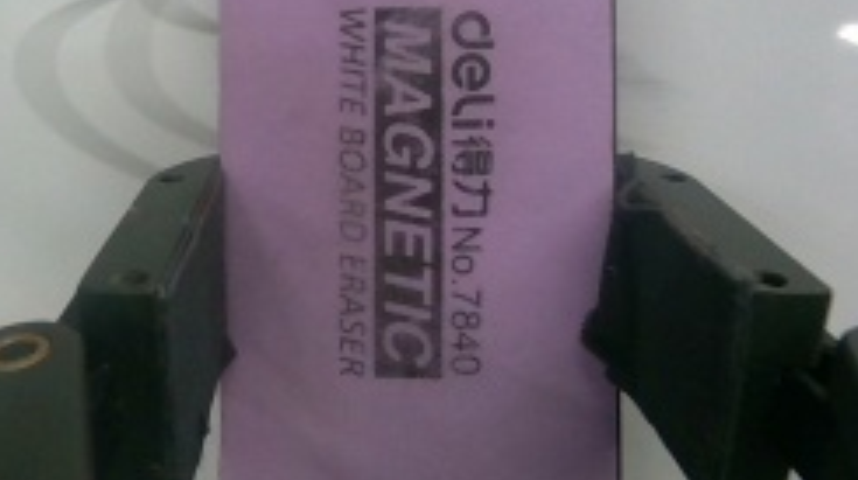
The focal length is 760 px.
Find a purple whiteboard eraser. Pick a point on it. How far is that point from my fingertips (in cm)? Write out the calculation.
Where the fingertips would meet: pixel (405, 215), depth: about 11.2 cm
Purple whiteboard eraser: pixel (421, 450), depth: about 8.9 cm
Ahead = object depth - fingertip depth = 8.9 - 11.2 = -2.3 cm
Right of the fingertips: about 0.0 cm
Down from the fingertips: about 2.6 cm
Total distance = sqrt(ahead^2 + right^2 + down^2) = sqrt((-2.3)^2 + 0.0^2 + 2.6^2) = 3.5 cm
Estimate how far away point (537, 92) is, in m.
0.08
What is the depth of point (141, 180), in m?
0.14
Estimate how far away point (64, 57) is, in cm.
14.8
